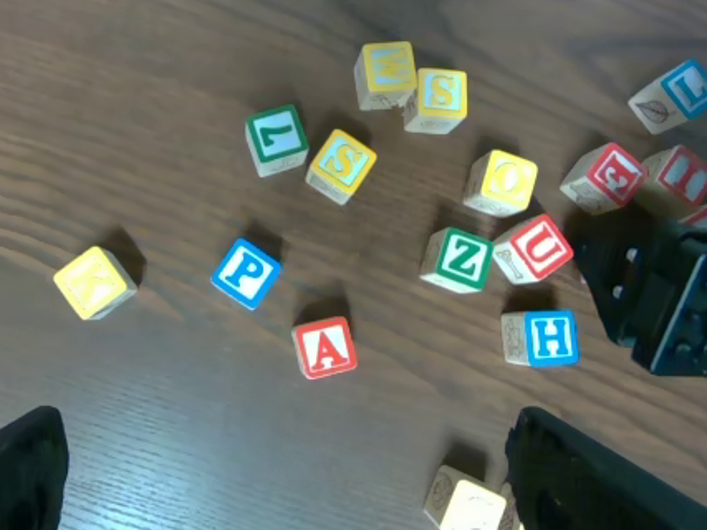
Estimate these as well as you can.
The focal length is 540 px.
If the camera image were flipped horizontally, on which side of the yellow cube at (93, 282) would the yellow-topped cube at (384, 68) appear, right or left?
left
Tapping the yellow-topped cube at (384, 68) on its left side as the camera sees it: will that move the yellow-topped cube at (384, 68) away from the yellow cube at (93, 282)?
yes
